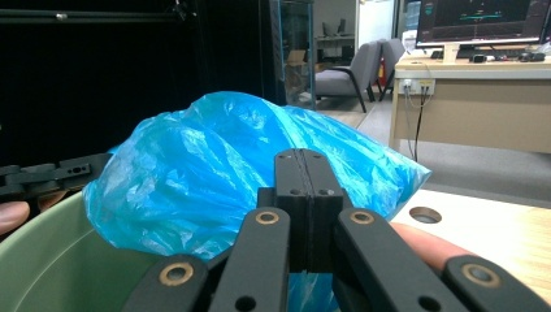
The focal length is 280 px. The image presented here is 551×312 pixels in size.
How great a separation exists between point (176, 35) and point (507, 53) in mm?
1660

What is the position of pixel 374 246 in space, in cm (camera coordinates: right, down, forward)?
(2.2, 2.0, 6.1)

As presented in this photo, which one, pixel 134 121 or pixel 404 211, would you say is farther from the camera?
pixel 134 121

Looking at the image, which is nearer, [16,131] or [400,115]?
[16,131]

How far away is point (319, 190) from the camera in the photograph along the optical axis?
0.08m

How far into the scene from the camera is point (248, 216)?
0.07m

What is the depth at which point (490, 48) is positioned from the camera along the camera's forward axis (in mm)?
1565

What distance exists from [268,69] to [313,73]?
687 millimetres

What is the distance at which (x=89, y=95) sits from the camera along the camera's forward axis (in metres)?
1.05

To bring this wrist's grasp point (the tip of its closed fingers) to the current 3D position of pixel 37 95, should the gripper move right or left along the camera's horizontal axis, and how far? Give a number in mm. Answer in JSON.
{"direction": "left", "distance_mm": 782}

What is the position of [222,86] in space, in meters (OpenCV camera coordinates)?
(-0.273, -0.365, 1.489)

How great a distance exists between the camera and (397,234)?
6.4 cm

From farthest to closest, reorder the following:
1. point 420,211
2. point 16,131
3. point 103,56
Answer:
point 103,56 > point 16,131 > point 420,211

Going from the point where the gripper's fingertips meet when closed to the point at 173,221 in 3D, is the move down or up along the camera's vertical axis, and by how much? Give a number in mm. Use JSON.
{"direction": "down", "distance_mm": 25}

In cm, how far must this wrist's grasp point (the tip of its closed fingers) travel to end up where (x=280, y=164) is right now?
1.0

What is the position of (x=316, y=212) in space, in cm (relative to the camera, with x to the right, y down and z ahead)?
(1.2, 1.6, 8.1)

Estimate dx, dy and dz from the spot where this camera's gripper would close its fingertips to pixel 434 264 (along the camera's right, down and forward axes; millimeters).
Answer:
(32, 21, -42)

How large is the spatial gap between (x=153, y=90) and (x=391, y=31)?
4.19m

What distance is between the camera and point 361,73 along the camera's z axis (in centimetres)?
322.7

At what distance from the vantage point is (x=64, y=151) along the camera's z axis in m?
1.01

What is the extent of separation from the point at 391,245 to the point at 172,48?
147.0 cm

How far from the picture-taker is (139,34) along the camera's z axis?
1.18 metres

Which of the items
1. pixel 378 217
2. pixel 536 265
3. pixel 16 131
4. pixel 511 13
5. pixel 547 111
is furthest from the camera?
pixel 511 13

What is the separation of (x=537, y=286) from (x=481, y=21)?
1.77 m

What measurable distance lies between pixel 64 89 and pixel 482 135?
6.014ft

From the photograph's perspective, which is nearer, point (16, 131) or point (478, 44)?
point (16, 131)

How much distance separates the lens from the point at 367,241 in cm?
6.3
